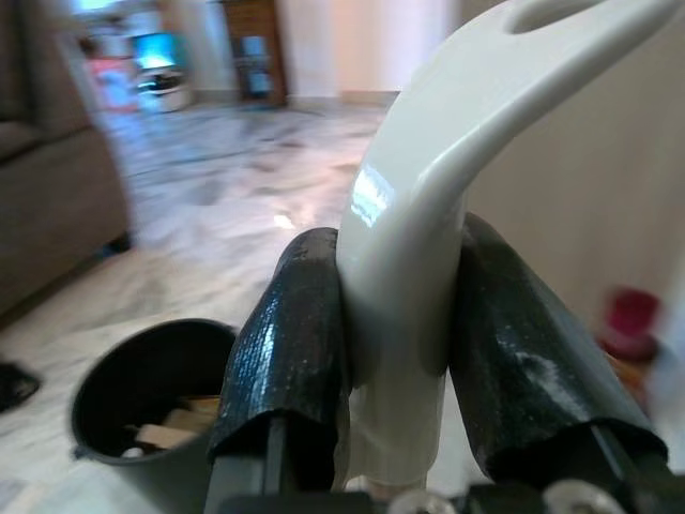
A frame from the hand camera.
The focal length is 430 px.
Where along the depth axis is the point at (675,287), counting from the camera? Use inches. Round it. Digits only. 31
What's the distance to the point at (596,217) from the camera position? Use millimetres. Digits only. 801
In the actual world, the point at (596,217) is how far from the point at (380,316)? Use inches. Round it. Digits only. 34
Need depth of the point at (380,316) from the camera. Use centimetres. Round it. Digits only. 7
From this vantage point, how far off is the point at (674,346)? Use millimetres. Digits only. 757
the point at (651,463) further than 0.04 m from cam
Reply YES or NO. YES
